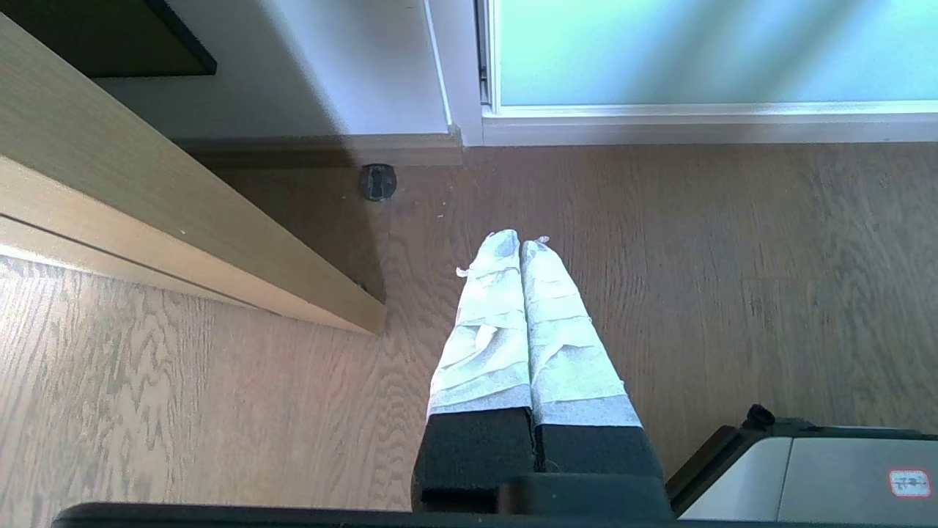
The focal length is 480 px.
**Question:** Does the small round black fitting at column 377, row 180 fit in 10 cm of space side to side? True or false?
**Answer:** True.

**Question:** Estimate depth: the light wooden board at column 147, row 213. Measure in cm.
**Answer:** The camera is 23 cm from the light wooden board at column 147, row 213.

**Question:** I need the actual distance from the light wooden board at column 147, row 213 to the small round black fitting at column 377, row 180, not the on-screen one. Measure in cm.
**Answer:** I'd say 54 cm.

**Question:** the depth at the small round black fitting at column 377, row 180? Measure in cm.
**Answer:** Somewhere near 76 cm.

